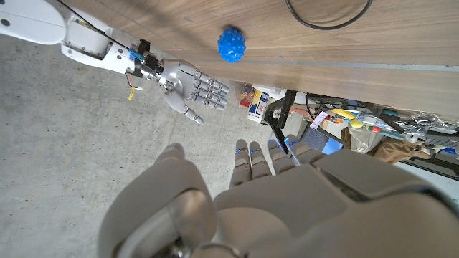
Let me know whether the ball exceeds 4 cm in width.
a. No
b. Yes
-> b
For this image, determine the depth of the worktop.
a. 13.2 cm
b. 20.4 cm
-> b
